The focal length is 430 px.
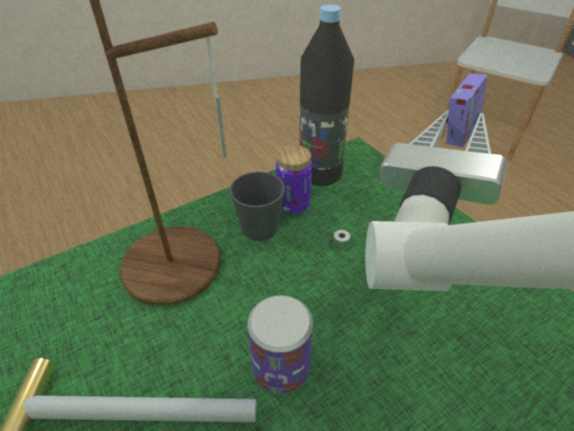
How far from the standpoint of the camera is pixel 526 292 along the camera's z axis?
0.642 m

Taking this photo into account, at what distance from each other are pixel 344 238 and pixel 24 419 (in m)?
0.492

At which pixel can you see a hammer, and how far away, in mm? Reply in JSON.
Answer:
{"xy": [115, 406], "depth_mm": 495}

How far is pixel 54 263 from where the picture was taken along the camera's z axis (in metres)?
0.686

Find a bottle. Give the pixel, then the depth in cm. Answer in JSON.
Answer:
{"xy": [326, 97], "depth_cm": 69.7}

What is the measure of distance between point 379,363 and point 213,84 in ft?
1.319

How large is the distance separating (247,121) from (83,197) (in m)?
1.044

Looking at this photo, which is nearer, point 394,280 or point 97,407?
point 394,280

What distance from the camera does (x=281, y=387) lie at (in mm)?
514

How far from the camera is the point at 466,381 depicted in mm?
541

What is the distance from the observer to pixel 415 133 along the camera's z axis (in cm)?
250.8

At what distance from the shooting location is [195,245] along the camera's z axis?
0.694m

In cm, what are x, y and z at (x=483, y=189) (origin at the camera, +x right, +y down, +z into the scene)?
(23.4, -3.1, 50.7)

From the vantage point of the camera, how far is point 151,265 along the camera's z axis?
0.664 metres

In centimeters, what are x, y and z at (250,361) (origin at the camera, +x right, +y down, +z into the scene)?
(-4.8, 19.3, 56.2)

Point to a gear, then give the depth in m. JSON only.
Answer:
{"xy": [341, 238], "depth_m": 0.703}

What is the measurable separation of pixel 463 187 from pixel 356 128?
6.906ft

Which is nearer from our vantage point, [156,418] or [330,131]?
[156,418]

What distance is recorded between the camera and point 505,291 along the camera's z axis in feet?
2.109

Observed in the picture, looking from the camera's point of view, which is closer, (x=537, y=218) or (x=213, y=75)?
(x=537, y=218)

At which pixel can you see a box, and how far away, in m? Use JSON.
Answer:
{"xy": [465, 109], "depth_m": 0.601}
